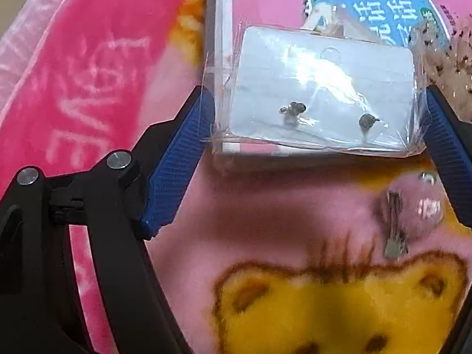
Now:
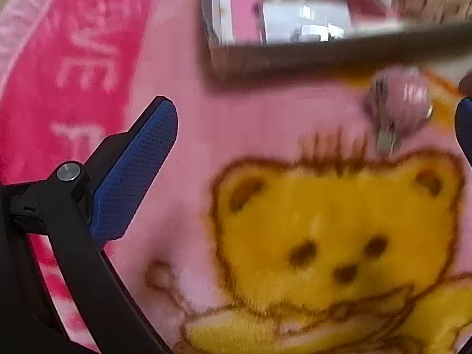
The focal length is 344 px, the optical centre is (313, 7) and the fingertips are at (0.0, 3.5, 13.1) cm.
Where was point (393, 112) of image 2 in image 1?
[405, 225]
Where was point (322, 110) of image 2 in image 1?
[331, 215]
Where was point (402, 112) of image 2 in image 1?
[414, 225]
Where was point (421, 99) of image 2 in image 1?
[435, 211]
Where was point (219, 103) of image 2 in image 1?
[222, 201]
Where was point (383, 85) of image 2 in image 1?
[398, 198]
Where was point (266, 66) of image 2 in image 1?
[274, 166]
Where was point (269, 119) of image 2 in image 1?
[275, 223]
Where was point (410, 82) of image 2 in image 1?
[426, 195]
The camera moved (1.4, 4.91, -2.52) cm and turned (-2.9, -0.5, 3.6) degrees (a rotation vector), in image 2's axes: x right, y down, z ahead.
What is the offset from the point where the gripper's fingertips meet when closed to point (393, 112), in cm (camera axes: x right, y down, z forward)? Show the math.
Same point in image 1: (405, 225)
Lens distortion: too large to triangulate
Depth: about 19.2 cm
Right of the camera: about 4.7 cm
Down from the camera: about 6.2 cm
From the fingertips = (right, down, depth) - fingertips = (4.7, 6.2, 19.2) - (0.0, 3.5, 13.1) = (4.7, 2.7, 6.1) cm
Between the fingers? no
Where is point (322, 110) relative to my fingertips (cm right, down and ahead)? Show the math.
Same point in image 1: (331, 215)
Lens distortion: too large to triangulate
Depth: about 21.1 cm
Right of the camera: about 0.6 cm
Down from the camera: about 6.5 cm
From the fingertips = (right, down, depth) - fingertips = (0.6, 6.5, 21.1) - (0.0, 3.5, 13.1) = (0.6, 3.0, 8.0) cm
Between the fingers? no
